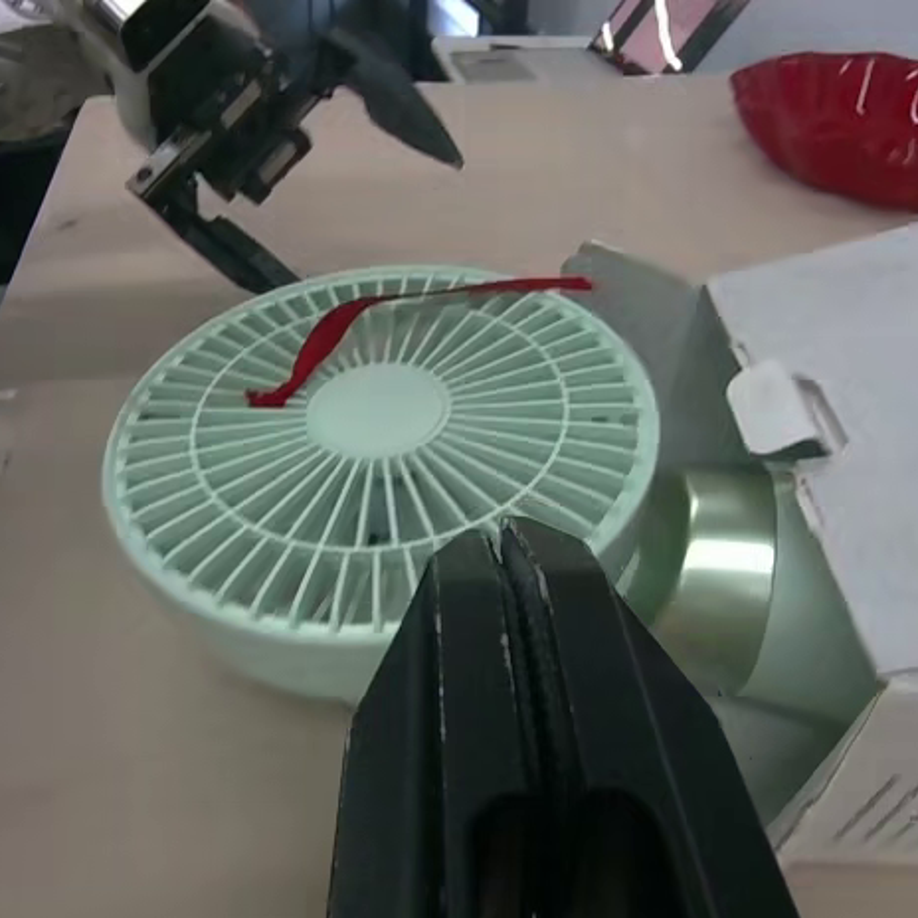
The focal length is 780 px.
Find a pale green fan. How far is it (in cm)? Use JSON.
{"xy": [372, 426], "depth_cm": 18.3}
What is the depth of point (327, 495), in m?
0.168
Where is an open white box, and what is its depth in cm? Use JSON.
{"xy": [909, 456], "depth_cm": 14.8}
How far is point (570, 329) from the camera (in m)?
0.197
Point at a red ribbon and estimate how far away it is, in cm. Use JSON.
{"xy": [323, 341], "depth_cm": 21.3}
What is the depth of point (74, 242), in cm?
35.2
